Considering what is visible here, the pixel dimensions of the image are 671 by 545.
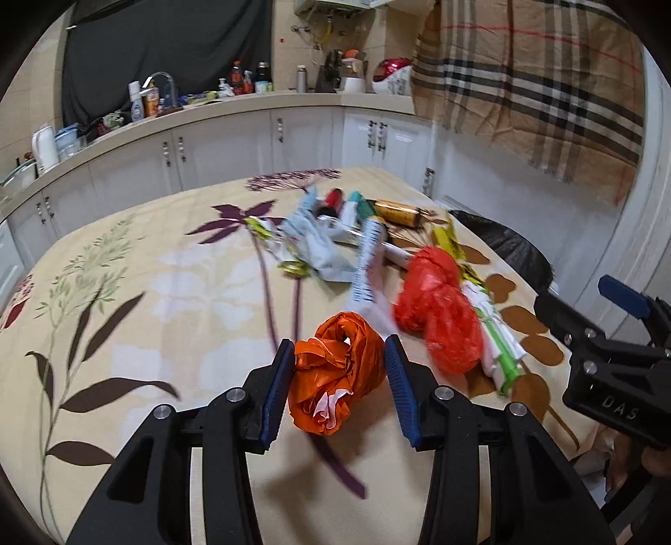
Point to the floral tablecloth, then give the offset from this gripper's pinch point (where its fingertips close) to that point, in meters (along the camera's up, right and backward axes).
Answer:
(146, 293), offset (0.023, -0.180, -0.062)

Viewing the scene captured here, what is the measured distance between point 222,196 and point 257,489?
391mm

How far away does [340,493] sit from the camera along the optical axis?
0.308 feet

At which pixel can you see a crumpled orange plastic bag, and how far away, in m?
(335,377), 0.102 m

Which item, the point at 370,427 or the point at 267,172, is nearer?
the point at 370,427

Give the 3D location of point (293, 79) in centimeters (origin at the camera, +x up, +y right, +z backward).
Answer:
(127.5, -28.5, -124.1)

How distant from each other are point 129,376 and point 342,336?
0.515 feet

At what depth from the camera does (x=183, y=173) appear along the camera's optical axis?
2.950ft

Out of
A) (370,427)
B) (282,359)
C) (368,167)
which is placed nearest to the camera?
(282,359)

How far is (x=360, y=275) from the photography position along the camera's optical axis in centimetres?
17.4

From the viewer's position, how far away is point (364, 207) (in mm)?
275

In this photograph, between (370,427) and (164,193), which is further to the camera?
(164,193)

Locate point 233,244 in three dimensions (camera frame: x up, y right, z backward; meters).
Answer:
(0.039, -0.112, -0.255)

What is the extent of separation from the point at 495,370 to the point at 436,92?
2.360 feet

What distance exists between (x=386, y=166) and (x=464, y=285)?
0.873m

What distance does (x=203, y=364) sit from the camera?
0.483 feet

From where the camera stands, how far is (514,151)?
0.401 m

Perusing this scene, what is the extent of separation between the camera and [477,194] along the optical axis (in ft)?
1.960

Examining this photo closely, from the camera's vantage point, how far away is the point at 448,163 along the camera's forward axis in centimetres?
64.9
